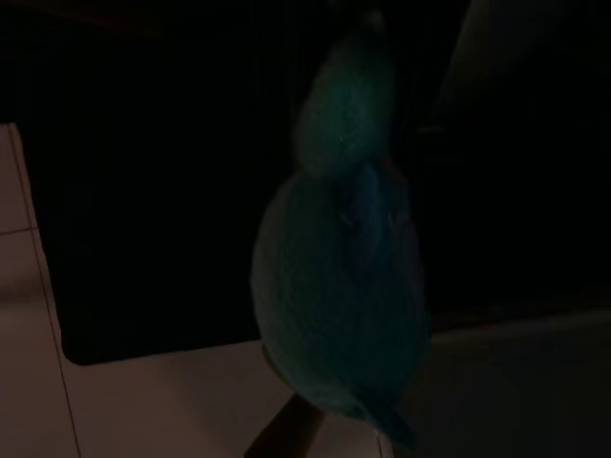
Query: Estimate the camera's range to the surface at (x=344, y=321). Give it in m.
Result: around 0.073 metres
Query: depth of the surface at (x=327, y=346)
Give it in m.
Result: around 0.075 metres
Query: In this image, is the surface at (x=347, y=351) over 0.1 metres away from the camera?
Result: no
